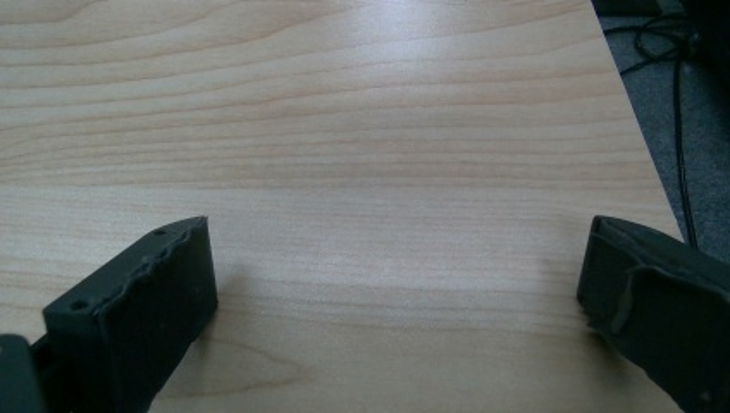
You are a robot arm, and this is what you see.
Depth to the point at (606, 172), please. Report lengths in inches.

approx. 4.4 in

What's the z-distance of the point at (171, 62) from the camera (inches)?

approx. 5.3 in

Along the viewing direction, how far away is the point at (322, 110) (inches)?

approx. 4.9 in

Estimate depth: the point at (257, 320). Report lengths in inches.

approx. 3.7 in

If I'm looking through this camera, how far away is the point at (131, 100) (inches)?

approx. 5.0 in

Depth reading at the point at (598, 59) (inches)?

approx. 5.2 in

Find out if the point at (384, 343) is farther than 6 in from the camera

no

